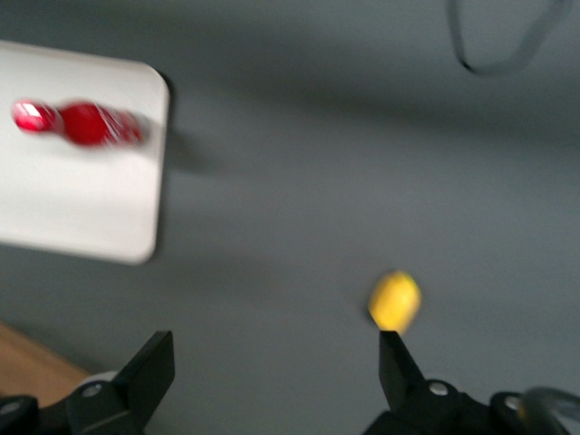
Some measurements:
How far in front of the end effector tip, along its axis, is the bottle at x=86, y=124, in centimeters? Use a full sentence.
Ignoring sideways offset, the bottle at x=86, y=124 is ahead of the fingertips along the tool axis by 21.9 centimeters.

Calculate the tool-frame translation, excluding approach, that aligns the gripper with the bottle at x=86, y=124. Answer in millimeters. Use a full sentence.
Move the gripper 206 millimeters to the left and 123 millimeters up.

